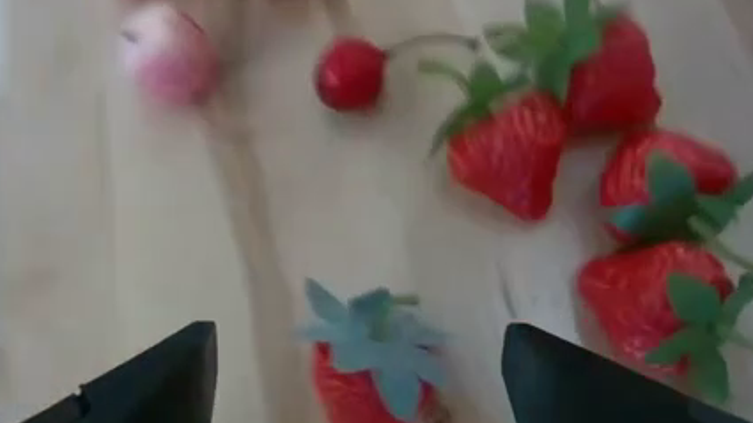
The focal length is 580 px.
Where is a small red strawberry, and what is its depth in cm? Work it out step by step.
Pixel: (582, 46)
Opposite edges: (552, 91), (630, 17)
Apparent size = √((630 - 552)² + (91 - 17)²) = 108 px
Actual size ≈ 2.9 cm
Distance = focal length · actual size / apparent size = 580 · 2.9 / 108 = 15.6 cm
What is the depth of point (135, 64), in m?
0.189
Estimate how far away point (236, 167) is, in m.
0.195
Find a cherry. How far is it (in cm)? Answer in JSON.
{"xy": [353, 61], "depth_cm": 17.4}
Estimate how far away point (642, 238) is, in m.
0.144
